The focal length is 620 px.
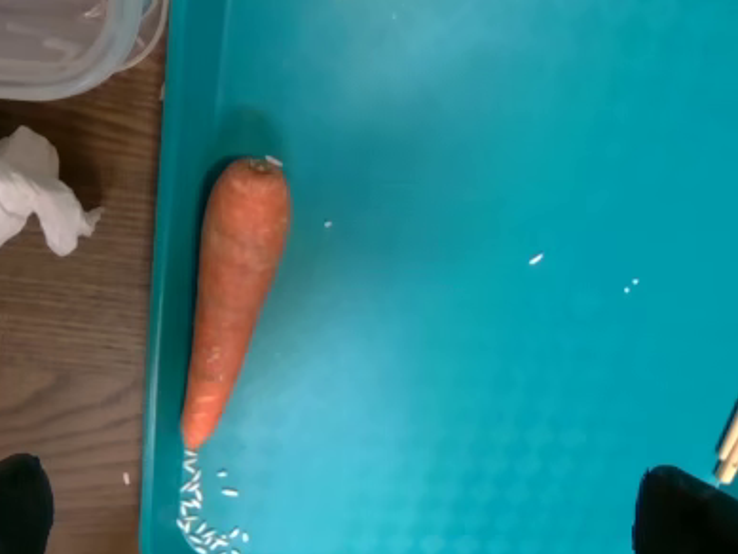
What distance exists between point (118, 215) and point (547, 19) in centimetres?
17.3

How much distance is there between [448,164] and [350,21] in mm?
63

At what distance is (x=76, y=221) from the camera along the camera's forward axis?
0.598 feet

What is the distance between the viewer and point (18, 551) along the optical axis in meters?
0.086

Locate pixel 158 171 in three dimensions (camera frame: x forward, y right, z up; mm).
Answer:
(226, -78, 39)

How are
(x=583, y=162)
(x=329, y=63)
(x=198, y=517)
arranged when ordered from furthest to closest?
(x=198, y=517) > (x=583, y=162) > (x=329, y=63)

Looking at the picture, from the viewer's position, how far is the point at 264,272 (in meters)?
0.219

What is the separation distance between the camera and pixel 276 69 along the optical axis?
0.214 meters

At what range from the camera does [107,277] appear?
24.0cm

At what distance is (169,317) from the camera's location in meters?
0.236

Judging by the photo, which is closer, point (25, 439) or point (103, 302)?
point (103, 302)

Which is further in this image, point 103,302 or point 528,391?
point 528,391

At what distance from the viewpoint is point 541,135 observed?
23.7 cm

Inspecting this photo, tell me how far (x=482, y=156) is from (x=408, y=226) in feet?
0.127

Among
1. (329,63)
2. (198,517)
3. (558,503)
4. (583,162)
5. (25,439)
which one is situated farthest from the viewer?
(558,503)

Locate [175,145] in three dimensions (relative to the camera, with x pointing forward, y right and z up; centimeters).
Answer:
(21.1, -6.7, 4.6)

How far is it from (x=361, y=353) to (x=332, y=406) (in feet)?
0.096

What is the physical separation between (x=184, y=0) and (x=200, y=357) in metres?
0.127

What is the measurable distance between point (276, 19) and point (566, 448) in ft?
0.762

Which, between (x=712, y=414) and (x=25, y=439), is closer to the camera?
(x=25, y=439)

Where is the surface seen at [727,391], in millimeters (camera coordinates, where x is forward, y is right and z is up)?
(301, 171, -55)

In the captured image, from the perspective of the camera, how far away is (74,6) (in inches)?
7.70

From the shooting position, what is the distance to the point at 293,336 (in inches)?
10.11
